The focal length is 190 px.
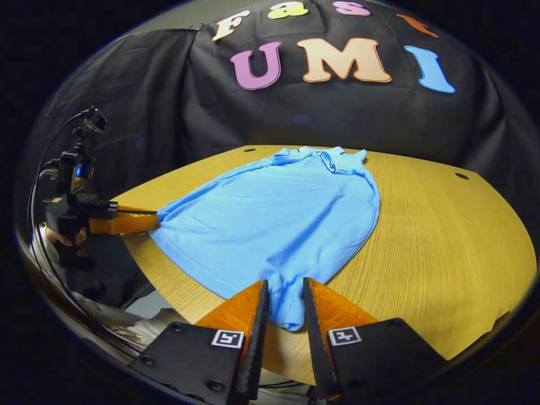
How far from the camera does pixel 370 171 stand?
1.331 feet

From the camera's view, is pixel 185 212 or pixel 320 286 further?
pixel 185 212

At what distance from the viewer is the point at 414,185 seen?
0.303m

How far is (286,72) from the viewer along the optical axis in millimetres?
608

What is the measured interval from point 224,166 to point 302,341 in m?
0.558

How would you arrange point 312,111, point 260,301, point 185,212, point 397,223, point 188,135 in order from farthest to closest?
point 188,135 > point 312,111 > point 185,212 > point 397,223 > point 260,301

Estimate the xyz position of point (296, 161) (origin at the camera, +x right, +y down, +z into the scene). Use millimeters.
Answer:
(76, -140, 519)

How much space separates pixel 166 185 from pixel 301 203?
0.391 meters

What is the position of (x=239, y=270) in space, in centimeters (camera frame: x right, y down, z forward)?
(-3.1, 7.8, 16.8)

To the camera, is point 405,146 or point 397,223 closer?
point 397,223

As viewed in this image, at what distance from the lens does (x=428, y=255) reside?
0.137 metres

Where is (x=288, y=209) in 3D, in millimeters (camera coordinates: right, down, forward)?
(29, 12, 273)

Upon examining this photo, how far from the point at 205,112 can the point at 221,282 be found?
1.036 meters

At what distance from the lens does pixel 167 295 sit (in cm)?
13.9

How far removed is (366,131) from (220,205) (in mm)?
651

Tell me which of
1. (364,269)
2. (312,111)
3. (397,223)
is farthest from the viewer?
(312,111)

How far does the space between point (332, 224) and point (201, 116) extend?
100.9 cm

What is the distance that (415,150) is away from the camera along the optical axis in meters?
0.515

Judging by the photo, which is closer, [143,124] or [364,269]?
[364,269]

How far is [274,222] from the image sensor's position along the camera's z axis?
0.245 metres

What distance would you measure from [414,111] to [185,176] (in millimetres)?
874

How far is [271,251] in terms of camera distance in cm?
18.9

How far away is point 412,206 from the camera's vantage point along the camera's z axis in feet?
0.758
